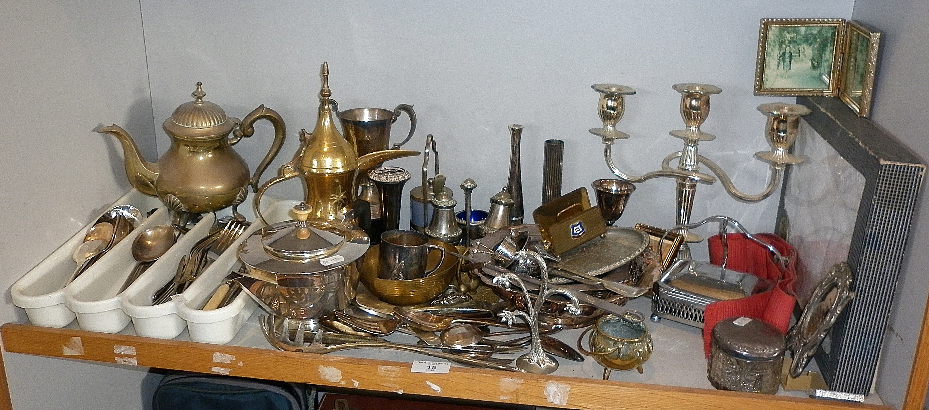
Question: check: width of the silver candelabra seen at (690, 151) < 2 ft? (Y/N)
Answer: Y

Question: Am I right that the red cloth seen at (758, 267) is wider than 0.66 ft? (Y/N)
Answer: N

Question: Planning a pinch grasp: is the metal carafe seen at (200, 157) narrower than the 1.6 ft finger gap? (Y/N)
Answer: Y

